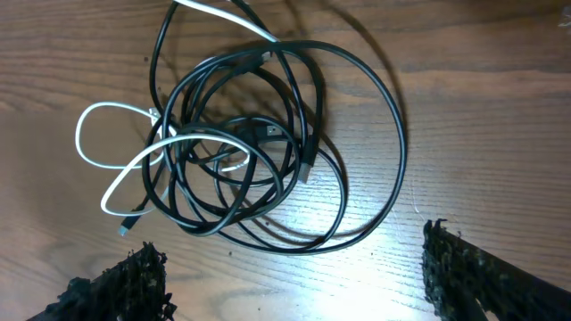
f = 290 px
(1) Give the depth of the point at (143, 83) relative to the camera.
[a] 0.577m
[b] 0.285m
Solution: [b]
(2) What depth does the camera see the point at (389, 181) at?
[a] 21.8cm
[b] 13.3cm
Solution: [a]
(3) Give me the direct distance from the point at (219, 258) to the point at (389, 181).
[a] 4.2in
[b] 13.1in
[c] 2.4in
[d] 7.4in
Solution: [d]
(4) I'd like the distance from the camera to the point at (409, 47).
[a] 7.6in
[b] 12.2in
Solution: [a]
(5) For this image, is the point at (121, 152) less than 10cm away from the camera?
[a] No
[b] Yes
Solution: [a]
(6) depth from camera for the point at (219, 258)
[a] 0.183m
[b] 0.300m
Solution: [b]
